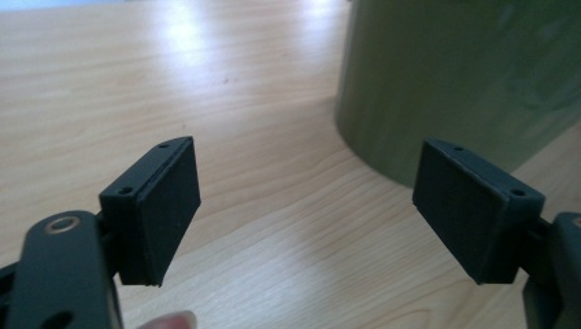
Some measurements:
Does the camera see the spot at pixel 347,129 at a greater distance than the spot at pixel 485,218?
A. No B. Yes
B

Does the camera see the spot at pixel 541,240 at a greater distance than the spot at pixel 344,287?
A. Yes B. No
B

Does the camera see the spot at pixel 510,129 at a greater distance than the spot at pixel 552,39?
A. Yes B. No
A

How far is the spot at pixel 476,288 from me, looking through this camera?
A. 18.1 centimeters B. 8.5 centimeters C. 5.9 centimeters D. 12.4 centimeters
A

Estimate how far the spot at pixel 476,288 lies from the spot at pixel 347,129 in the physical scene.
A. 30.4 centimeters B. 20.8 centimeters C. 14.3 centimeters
C

